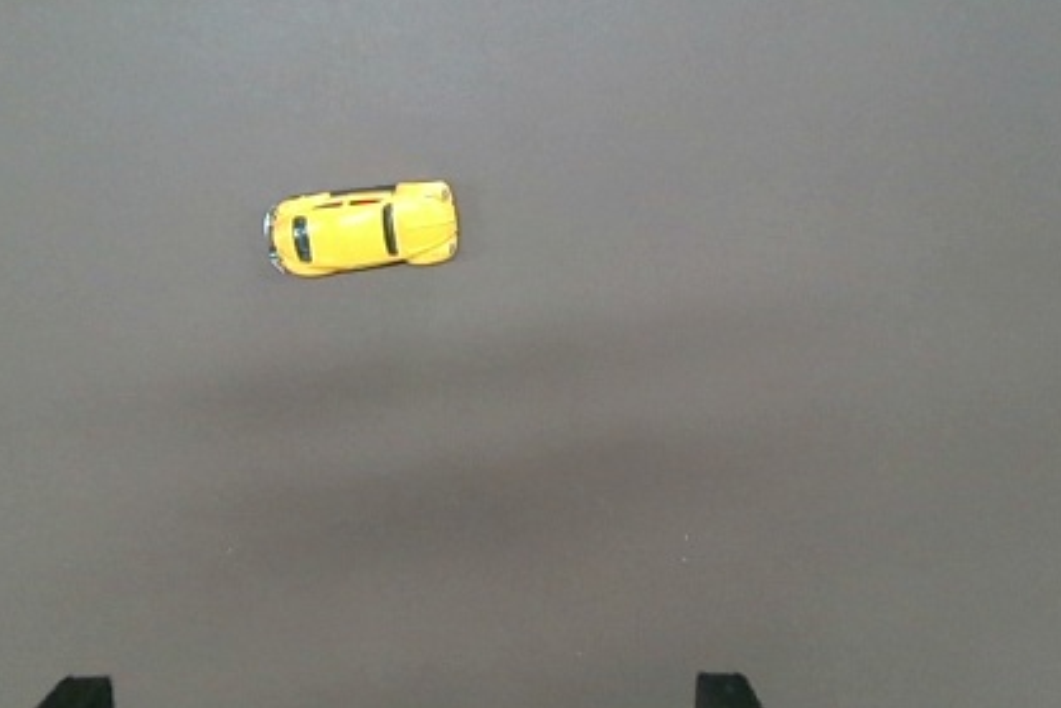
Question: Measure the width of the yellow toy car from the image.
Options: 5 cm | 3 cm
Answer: 5 cm

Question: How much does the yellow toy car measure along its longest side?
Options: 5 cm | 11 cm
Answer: 11 cm

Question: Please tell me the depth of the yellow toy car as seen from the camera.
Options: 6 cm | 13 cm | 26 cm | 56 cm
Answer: 56 cm

